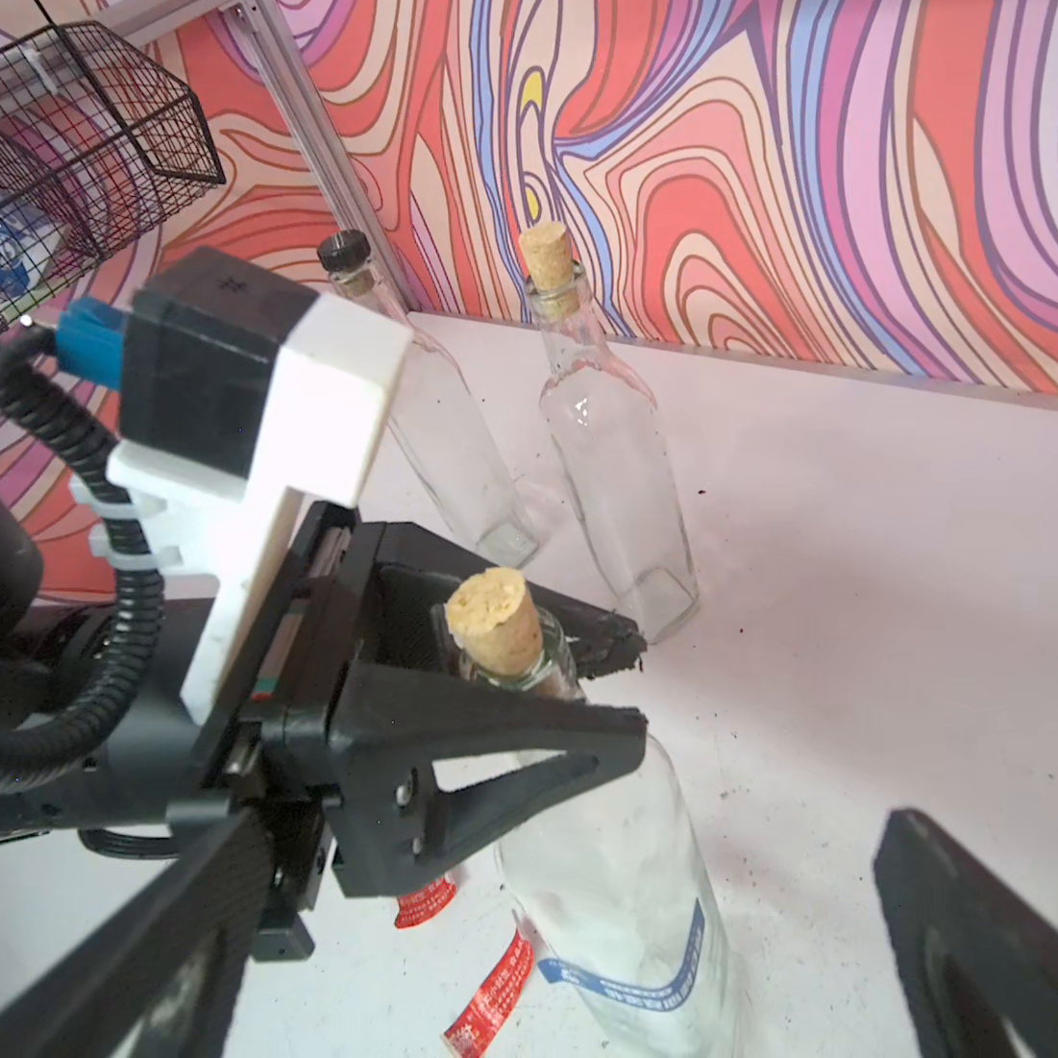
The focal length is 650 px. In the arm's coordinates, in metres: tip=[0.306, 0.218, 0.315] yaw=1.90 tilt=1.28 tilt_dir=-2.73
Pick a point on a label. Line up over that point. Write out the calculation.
Label: pixel (622, 992)
Spot straight below the gripper: below the picture
Error right in the picture ≈ -0.030 m
Error up in the picture ≈ 0.017 m
Picture right, in the arm's axes = (cos(yaw), sin(yaw)) = (cos(1.90), sin(1.90)) = (-0.323, 0.946)
Picture up, in the arm's axes = (-sin(yaw), cos(yaw)) = (-0.946, -0.323)
Move = error right × picture right + error up × picture up = -0.030 × (-0.323, 0.946) + 0.017 × (-0.946, -0.323) = (-0.006, -0.034) m
Goal = tip + move = (0.306, 0.218) + (-0.006, -0.034) = (0.300, 0.184) m
Length of the move = √((-0.006)² + (-0.034)²) = 0.035 m
Lined up before the move (within 0.02 m)? 0.035 ≥ 0.02, so no
